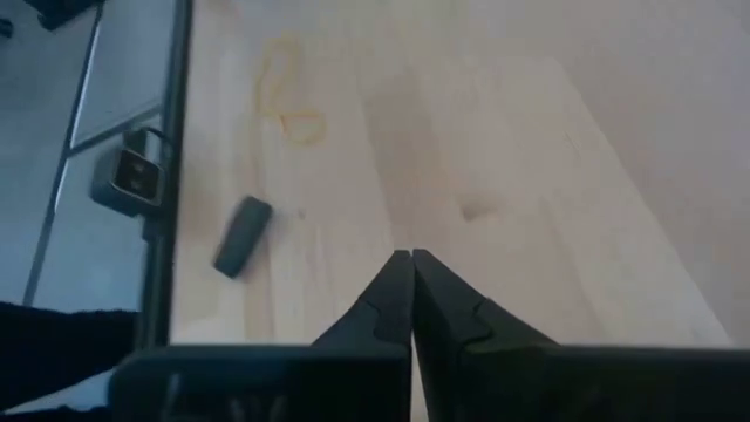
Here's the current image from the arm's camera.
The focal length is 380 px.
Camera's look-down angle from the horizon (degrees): 58
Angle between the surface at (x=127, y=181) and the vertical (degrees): 5
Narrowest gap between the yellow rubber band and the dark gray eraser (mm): 70
